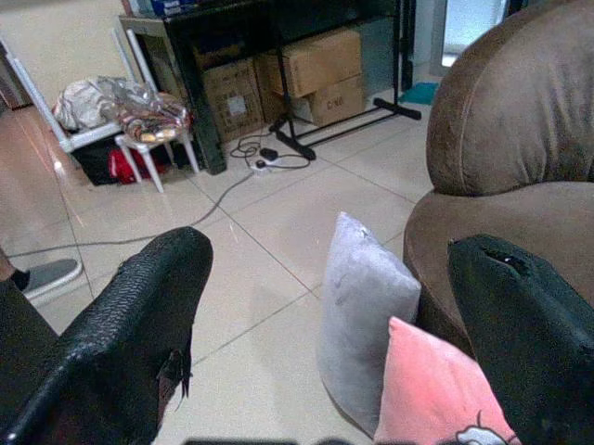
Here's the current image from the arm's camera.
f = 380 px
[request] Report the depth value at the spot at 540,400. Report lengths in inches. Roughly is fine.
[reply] 3 in
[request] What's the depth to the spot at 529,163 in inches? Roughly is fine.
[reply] 31 in
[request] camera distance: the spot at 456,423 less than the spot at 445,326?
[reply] yes
